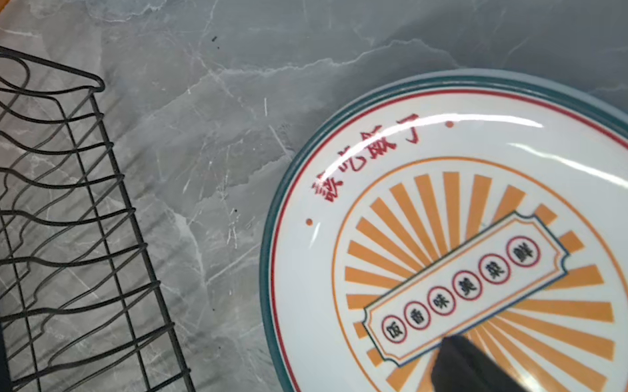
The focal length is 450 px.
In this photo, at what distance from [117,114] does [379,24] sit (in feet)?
0.76

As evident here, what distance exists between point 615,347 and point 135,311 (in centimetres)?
29.0

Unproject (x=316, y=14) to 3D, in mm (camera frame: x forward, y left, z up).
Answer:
(276, -1, 107)

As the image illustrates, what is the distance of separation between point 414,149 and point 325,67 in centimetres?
8.3

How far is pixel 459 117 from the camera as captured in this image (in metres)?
0.21

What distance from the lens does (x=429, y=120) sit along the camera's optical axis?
216mm

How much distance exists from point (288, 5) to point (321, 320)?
0.18 m

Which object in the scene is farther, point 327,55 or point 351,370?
point 327,55

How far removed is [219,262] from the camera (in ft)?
1.03

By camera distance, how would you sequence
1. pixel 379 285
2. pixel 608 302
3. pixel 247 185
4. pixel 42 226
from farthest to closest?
pixel 42 226
pixel 247 185
pixel 379 285
pixel 608 302

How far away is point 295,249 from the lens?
0.805 feet

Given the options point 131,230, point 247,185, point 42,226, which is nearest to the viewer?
point 247,185

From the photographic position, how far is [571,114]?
190mm

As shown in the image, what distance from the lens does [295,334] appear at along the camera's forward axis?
0.803ft

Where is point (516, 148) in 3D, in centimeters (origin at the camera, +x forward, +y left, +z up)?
(20.5, -7.9, 2.0)

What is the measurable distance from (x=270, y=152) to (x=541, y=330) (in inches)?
6.25

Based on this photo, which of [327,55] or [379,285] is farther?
[327,55]

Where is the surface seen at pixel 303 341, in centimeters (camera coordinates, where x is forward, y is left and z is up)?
(24.4, 0.9, -6.6)

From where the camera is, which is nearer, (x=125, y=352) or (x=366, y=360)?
(x=366, y=360)

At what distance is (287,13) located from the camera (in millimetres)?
286

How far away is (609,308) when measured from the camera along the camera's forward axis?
200 millimetres

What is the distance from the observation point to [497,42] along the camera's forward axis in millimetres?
237

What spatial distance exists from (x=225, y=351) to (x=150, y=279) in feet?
0.23
